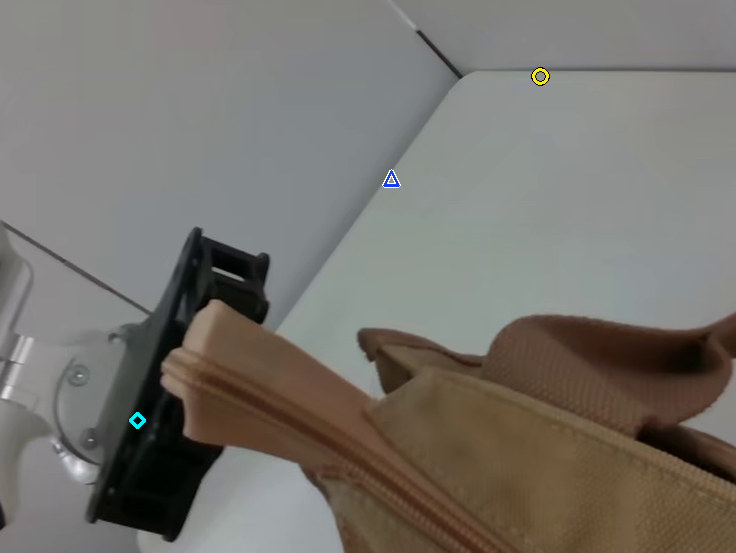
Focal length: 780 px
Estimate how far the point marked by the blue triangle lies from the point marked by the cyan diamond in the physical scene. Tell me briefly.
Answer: Close to 0.57m.
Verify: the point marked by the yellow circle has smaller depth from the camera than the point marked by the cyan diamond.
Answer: No.
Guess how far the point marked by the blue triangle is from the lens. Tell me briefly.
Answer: The camera is 0.82m from the point marked by the blue triangle.
